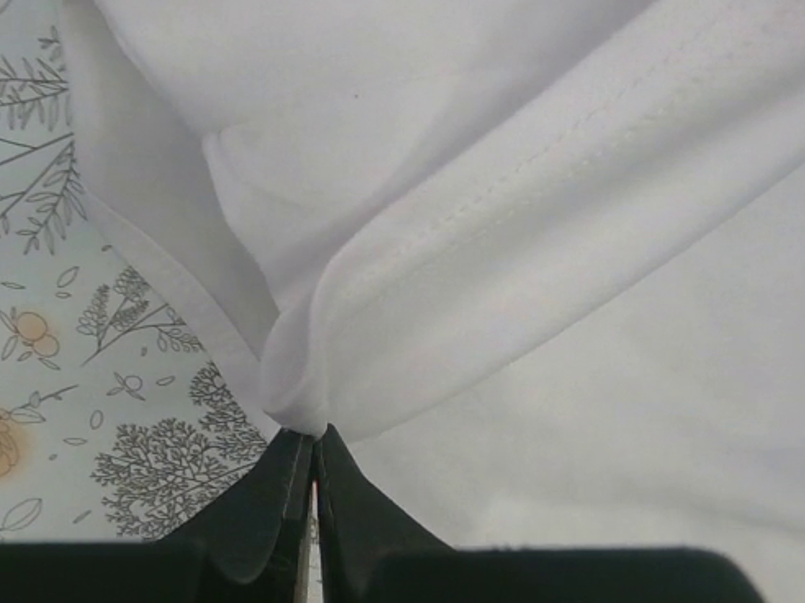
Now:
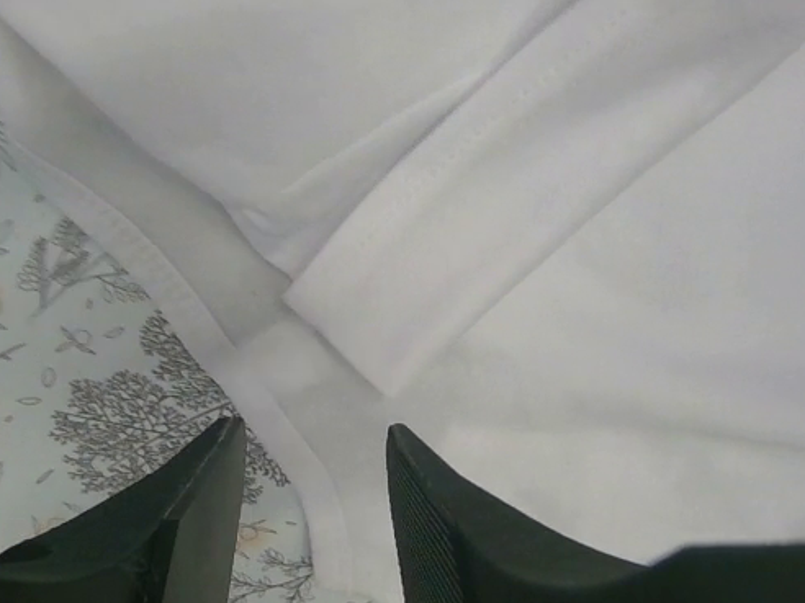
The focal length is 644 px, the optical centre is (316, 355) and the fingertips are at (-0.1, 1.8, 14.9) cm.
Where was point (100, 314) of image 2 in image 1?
[153, 362]
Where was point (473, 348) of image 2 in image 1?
[520, 420]
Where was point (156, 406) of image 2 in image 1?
[199, 455]
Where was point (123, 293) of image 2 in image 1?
[178, 343]
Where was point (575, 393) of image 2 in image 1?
[620, 469]
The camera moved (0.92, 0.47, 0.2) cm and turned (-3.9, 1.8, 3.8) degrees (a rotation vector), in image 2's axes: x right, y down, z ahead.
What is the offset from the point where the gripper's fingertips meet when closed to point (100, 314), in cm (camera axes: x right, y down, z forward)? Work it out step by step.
Same point in image 1: (153, 362)
Lens distortion: small
Corrected for the turn = (153, 362) rotated by (3.9, -1.8, -3.8) degrees = (130, 330)
Parallax in x = 130 - 100 = 30 px
Pixels from centre = 130 - 316 = -186 px
Depth = (focal length * move right - pixels from centre * move ahead) / parallax = (644 * 0.92 - (-186) * 0.2) / 30 = (592.48 - (-37.2)) / 30 = 629.68 / 30 = 21.0 cm
Right of the camera = (x - centre x) * depth / focal length = (100 - 316) * 21.0 / 644 = -7.0 cm
Down from the camera = (y - centre y) * depth / focal length = (314 - 355) * 21.0 / 644 = -1.3 cm
From the fingertips = (right, down, depth) - fingertips = (-7.0, -1.3, 21.0) - (-0.1, 1.8, 14.9) = (-6.9, -3.1, 6.1) cm
If I closed now, would that point be between the fingertips? no
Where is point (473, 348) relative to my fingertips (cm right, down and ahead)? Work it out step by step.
Same point in image 1: (520, 420)
Lens distortion: small
Corrected for the turn = (520, 420) rotated by (3.9, -1.8, -3.8) degrees = (500, 363)
Parallax in x = 500 - 473 = 27 px
Pixels from centre = 500 - 316 = 184 px
Depth = (focal length * move right - pixels from centre * move ahead) / parallax = (644 * 0.92 - 184 * 0.2) / 27 = (592.48 - 36.8) / 27 = 555.68 / 27 = 20.6 cm
Right of the camera = (x - centre x) * depth / focal length = (473 - 316) * 20.6 / 644 = 5.0 cm
Down from the camera = (y - centre y) * depth / focal length = (348 - 355) * 20.6 / 644 = -0.2 cm
From the fingertips = (right, down, depth) - fingertips = (5.0, -0.2, 20.6) - (-0.1, 1.8, 14.9) = (5.1, -2.0, 5.7) cm
If I closed now, would that point be between the fingertips? no
